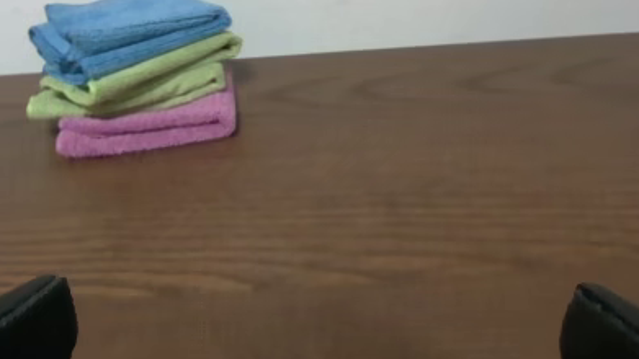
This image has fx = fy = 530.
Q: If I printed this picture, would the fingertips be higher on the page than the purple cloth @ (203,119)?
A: no
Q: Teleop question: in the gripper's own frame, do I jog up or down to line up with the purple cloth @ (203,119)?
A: down
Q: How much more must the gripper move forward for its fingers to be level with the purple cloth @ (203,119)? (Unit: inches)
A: 13.9 in
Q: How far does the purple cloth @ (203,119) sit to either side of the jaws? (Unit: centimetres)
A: left: 9.9 cm
